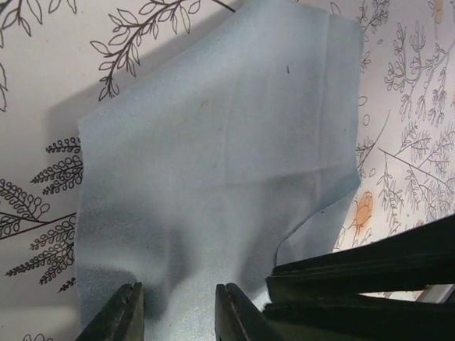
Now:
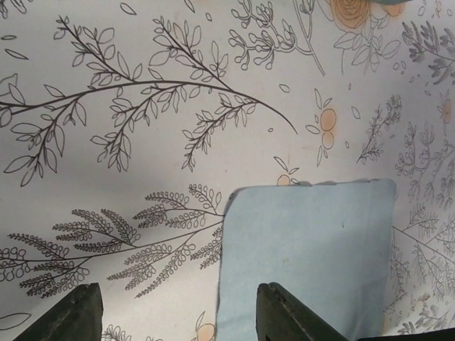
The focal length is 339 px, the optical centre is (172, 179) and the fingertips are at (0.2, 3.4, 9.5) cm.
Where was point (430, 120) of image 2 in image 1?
[421, 19]
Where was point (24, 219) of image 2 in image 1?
out of view
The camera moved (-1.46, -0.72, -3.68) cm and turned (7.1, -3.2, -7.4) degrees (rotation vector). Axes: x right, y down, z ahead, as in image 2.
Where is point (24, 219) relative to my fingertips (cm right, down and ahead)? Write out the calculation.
Same point in image 1: out of view, so can't triangulate
Depth ≈ 9.7 cm
Right of the camera = (x - centre x) × depth / focal length = (24 - 172) × 9.7 / 339 = -4.2 cm
Down from the camera = (y - centre y) × depth / focal length = (219 - 179) × 9.7 / 339 = 1.1 cm
Offset = (right, down, depth) - fingertips = (-4.2, 1.1, 9.7) - (0.2, 3.4, 9.5) = (-4.4, -2.3, 0.2) cm
Would the fingertips close on that exact spot? no
